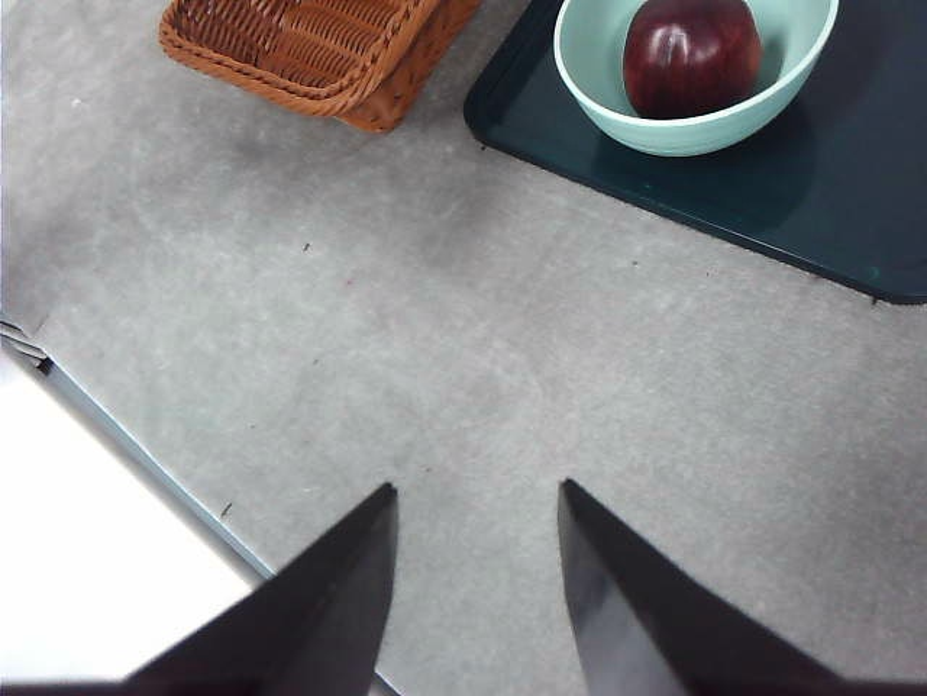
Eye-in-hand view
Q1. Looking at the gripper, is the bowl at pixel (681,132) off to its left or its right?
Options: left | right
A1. right

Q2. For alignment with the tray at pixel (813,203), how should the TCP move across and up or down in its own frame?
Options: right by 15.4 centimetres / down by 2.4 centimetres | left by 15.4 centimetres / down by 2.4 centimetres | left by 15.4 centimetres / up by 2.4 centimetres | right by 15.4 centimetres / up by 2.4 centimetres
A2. right by 15.4 centimetres / up by 2.4 centimetres

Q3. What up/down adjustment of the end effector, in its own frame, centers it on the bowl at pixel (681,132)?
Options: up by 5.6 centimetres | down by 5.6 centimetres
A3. up by 5.6 centimetres

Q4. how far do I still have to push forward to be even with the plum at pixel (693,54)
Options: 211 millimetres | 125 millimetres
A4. 211 millimetres

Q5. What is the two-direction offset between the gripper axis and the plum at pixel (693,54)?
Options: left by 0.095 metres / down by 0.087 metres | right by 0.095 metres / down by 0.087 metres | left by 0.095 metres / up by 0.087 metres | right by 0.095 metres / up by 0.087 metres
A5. right by 0.095 metres / up by 0.087 metres

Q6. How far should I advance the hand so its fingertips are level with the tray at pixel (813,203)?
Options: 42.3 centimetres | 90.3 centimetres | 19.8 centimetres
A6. 19.8 centimetres

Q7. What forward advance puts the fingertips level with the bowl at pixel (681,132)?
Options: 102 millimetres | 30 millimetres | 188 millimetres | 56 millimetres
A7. 188 millimetres

